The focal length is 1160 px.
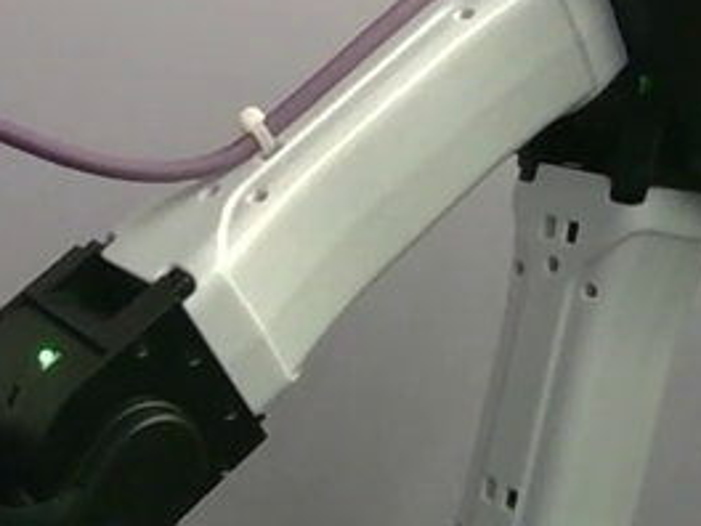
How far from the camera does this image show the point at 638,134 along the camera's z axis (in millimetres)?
426

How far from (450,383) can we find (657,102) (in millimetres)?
413

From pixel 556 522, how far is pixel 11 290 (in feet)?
1.591

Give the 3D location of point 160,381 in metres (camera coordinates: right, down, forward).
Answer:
(-0.052, 0.032, 0.314)

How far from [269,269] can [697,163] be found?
0.554 ft

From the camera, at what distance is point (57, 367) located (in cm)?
30.8

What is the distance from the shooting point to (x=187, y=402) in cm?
32.1

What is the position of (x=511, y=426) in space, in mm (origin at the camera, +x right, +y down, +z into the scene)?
(57, 61, 463)

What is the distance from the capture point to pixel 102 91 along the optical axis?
0.791 m

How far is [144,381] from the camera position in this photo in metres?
0.310

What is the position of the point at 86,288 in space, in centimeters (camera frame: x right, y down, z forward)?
(-7.9, 0.8, 33.8)

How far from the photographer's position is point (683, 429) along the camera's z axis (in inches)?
31.54

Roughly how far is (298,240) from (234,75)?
45.9 cm

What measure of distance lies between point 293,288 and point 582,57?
0.130 meters

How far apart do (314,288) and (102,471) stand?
9.0 centimetres

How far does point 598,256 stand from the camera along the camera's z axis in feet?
1.439

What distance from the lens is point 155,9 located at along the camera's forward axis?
781 mm

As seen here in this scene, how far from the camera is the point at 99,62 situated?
31.01 inches
